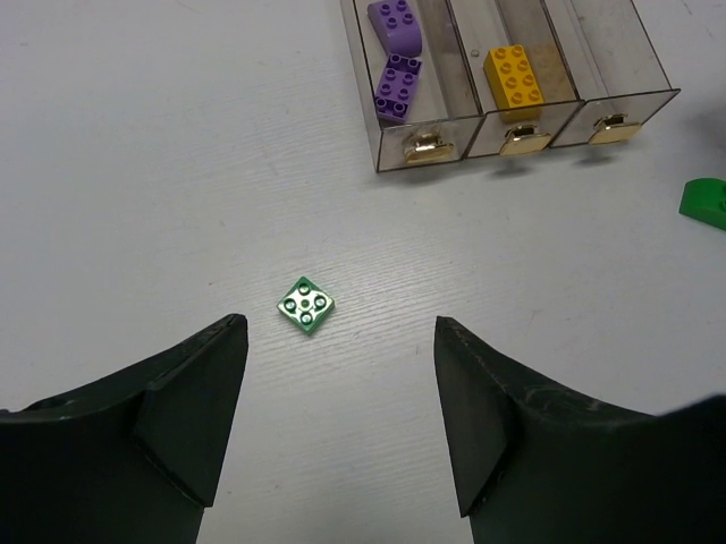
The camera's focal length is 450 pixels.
### Which direction, right or left, should a viewer glance to move from the yellow lego seen at [511, 76] over to the green lego seen at [306, 305] in this picture?
1: right 2: left
2

### Hit the yellow lego seen at [511, 76] from its left side, as seen in the image: would it move toward the picture's middle?
1: yes 2: no
2

### If you pan a magnifier downward starting at the photo's top edge, which of the green lego seen at [306, 305] or the studs-up brick seen at [391, 17] does it pass over first?
1: the green lego 2: the studs-up brick
2

